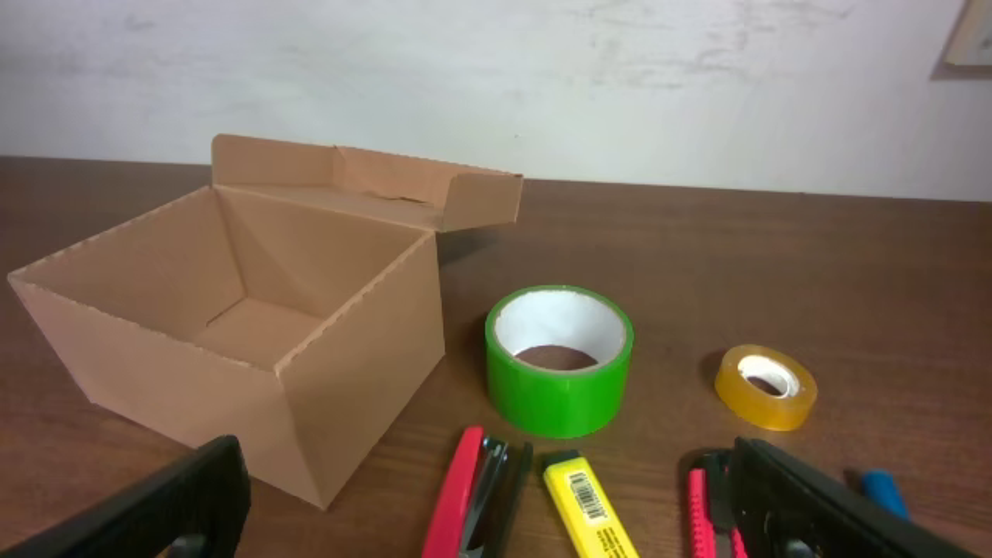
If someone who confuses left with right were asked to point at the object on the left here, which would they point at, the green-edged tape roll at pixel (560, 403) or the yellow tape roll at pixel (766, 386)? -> The yellow tape roll
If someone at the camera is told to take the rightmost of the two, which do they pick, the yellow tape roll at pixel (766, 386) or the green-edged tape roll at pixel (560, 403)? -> The yellow tape roll
